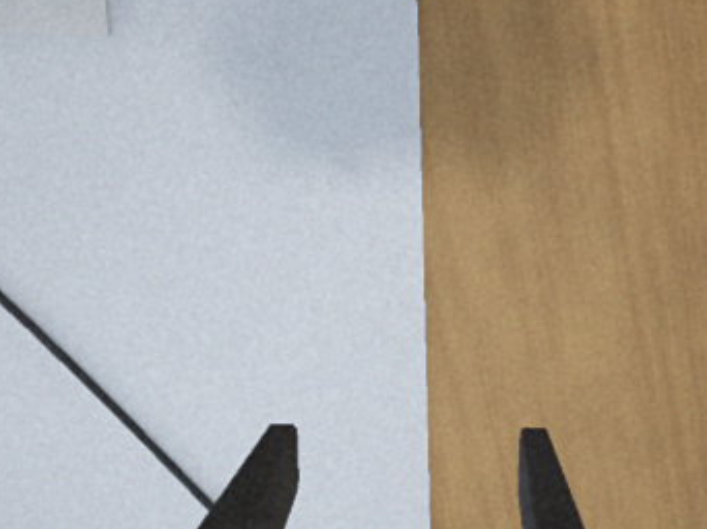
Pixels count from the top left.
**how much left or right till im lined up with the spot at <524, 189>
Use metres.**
Roughly 0.03 m to the right for the spot at <524, 189>.

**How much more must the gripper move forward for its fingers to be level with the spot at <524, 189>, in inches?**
5 in along the approach axis.

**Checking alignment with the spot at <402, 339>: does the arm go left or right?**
Looks like left.

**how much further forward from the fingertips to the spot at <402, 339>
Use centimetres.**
13 cm or so.

